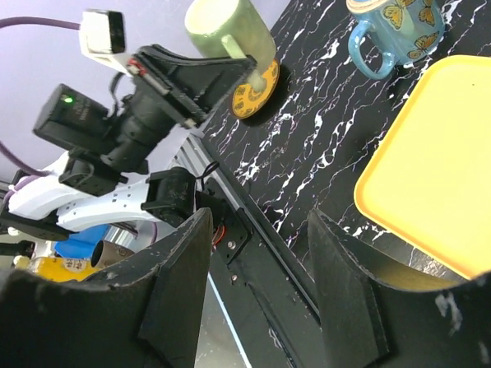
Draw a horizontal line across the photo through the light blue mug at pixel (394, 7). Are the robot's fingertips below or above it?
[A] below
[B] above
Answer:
A
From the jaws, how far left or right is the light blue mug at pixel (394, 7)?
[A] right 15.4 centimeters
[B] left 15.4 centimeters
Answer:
A
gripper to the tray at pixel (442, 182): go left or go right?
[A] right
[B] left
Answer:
A
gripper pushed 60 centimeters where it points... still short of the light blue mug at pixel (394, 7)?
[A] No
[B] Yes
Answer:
A
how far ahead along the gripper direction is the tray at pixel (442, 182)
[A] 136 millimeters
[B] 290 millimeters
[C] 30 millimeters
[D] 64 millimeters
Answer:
A
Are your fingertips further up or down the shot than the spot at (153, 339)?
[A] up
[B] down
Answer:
A
